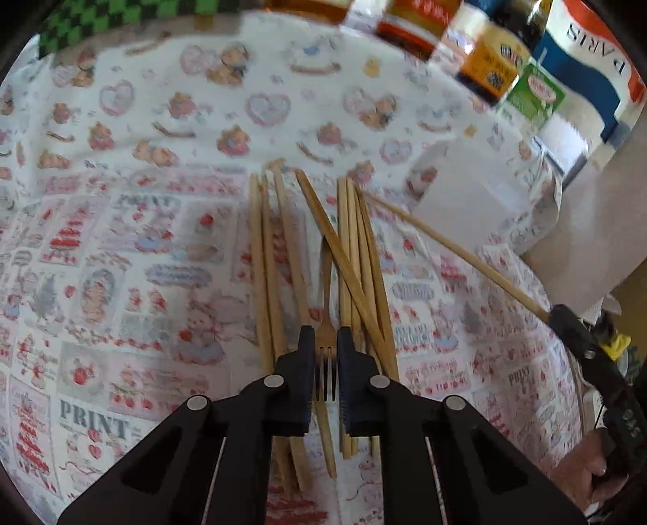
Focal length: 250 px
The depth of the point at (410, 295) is 18.9 centimetres.
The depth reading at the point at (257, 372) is 12.4 centimetres.
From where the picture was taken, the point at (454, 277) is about 22.1 centimetres away.
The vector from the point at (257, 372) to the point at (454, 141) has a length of 27.6 centimetres.
